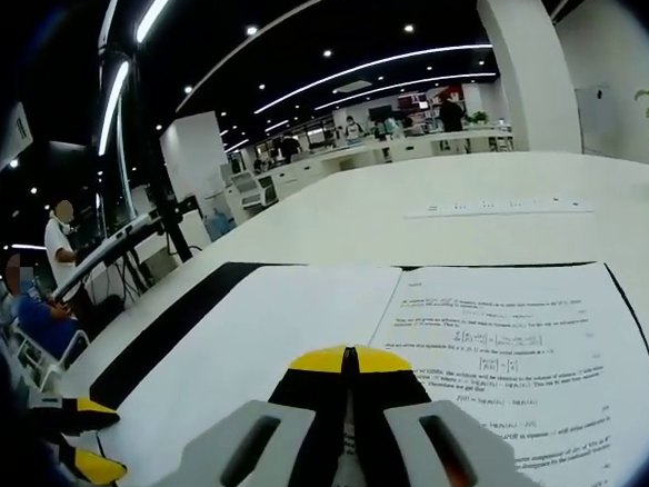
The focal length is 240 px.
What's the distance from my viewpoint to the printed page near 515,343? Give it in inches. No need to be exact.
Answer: 3 in
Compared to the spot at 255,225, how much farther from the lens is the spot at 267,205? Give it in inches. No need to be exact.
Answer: 97 in
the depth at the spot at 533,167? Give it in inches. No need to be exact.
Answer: 15 in
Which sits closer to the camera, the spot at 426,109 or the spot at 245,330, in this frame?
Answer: the spot at 245,330
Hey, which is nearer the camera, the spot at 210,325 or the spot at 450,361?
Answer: the spot at 450,361
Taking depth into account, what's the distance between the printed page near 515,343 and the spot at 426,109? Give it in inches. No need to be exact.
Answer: 200 in
